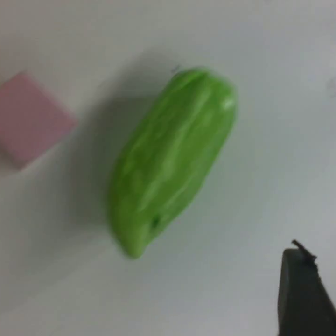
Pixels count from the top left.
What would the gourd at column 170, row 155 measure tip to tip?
Around 11.1 centimetres
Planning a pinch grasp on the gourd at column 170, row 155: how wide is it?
Around 4.7 centimetres
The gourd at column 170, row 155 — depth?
Around 22.0 centimetres
